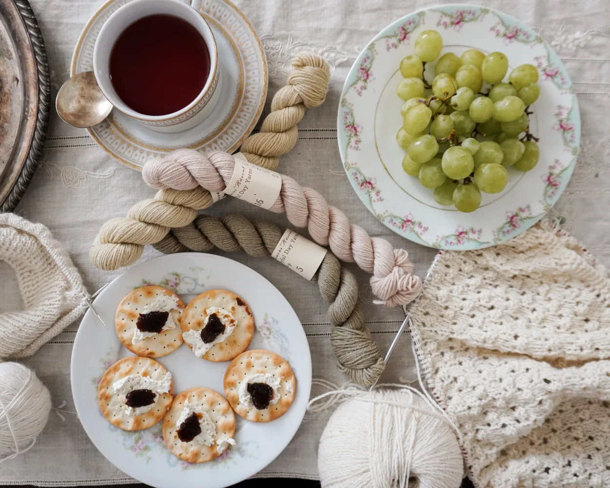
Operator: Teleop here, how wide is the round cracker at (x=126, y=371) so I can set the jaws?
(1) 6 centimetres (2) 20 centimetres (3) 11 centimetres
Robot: 1
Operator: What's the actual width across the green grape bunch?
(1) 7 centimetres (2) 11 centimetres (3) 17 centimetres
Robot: 2
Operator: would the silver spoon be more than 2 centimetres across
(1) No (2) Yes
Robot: 2
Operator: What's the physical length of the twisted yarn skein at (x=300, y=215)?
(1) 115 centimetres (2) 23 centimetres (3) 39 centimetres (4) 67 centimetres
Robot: 2
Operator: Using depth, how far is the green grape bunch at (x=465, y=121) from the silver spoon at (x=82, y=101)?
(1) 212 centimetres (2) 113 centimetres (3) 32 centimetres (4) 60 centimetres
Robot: 3
